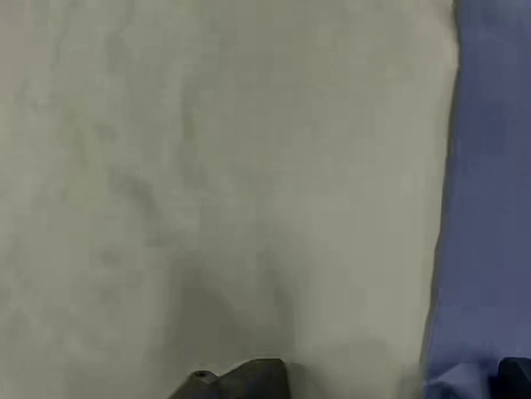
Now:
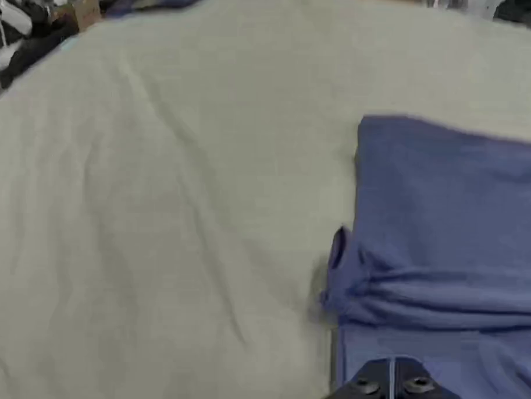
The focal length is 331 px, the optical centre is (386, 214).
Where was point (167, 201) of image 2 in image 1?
out of view
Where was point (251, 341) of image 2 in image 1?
[361, 14]
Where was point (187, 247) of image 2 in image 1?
out of view
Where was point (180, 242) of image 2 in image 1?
out of view
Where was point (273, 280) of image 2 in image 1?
out of view
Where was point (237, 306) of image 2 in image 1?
out of view
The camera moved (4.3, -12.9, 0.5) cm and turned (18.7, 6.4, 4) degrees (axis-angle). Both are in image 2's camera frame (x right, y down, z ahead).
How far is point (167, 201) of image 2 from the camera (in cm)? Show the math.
Match in image 1: out of view, so can't triangulate
Depth: about 23.5 cm
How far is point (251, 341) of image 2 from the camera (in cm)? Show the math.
Match in image 1: (361, 14)
Lens distortion: too large to triangulate
Depth: about 18.2 cm
